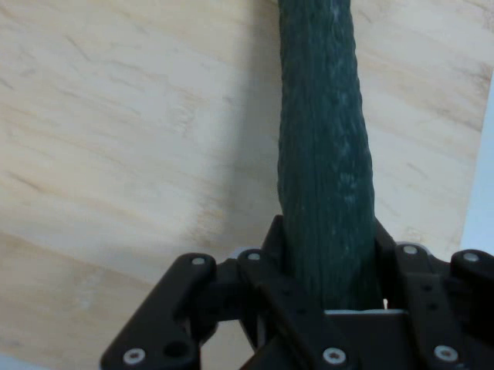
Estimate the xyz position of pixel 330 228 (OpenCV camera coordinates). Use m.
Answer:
(0.028, 0.015, 0.157)

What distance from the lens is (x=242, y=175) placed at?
226 millimetres

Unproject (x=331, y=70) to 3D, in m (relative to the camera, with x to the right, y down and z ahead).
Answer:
(0.032, -0.043, 0.177)

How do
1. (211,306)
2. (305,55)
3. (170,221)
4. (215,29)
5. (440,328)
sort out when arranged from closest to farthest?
(440,328) → (211,306) → (305,55) → (170,221) → (215,29)

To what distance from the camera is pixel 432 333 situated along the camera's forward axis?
0.327 ft

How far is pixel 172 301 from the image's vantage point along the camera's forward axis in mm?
123

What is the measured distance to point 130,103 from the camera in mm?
228

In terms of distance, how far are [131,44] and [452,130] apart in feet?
0.565

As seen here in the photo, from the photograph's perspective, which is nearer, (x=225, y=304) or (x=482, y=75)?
(x=225, y=304)

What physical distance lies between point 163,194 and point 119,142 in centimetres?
3.3

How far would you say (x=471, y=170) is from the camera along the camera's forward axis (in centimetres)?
25.0

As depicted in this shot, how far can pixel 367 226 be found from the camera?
6.33 inches

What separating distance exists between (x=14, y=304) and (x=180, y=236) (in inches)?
2.84

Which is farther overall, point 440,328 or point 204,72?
point 204,72

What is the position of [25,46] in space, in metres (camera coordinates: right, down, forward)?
(-0.103, -0.064, 0.219)

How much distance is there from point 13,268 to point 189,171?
0.085 meters

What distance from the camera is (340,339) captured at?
0.319ft

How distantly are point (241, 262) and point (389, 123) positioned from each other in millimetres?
138

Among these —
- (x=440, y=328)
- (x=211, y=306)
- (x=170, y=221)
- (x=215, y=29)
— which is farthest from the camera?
(x=215, y=29)

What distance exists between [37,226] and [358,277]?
0.445ft

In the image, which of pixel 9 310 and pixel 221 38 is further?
pixel 221 38

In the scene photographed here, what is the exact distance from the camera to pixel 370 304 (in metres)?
0.152

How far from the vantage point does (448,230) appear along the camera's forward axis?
24.0 centimetres
